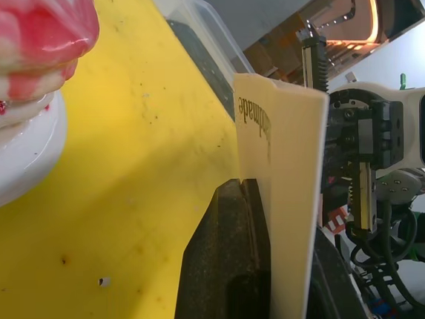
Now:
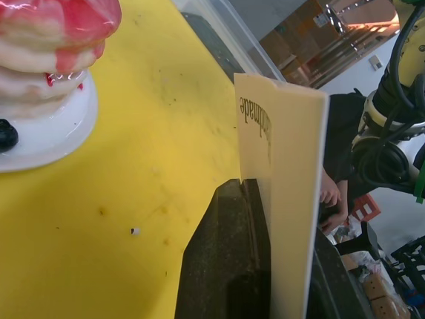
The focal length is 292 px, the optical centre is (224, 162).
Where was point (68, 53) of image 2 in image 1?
[26, 77]
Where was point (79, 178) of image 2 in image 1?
[38, 219]
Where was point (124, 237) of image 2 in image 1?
[91, 288]
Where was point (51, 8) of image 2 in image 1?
[2, 23]
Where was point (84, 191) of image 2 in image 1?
[44, 236]
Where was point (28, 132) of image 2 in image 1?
out of view
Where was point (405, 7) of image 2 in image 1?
moved
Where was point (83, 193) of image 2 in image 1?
[41, 239]
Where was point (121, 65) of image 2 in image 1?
[97, 78]
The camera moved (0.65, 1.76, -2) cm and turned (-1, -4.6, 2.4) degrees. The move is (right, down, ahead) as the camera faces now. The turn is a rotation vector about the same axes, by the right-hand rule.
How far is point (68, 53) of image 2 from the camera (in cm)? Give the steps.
Same point in image 1: (26, 77)
Lens distortion: small
Corrected for the turn = (26, 77) rotated by (1, 4.6, -2.4) degrees = (54, 83)
Shift in y = 83 − 53 = 30 px
Pixels from centre = 83 − 162 = -79 px
Depth = (focal length × move down − pixels from centre × move ahead) / shift = (292 × 1.76 − (-79) × (-2)) / 30 = (513.92 − 158) / 30 = 355.92 / 30 = 11.9 cm
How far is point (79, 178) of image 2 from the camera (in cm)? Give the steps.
Same point in image 1: (38, 219)
Lens distortion: small
Corrected for the turn = (38, 219) rotated by (1, 4.6, -2.4) degrees = (72, 218)
Shift in y = 218 − 178 = 40 px
Pixels from centre = 218 − 162 = 56 px
Depth = (focal length × move down − pixels from centre × move ahead) / shift = (292 × 1.76 − 56 × (-2)) / 40 = (513.92 − (-112)) / 40 = 625.92 / 40 = 15.6 cm
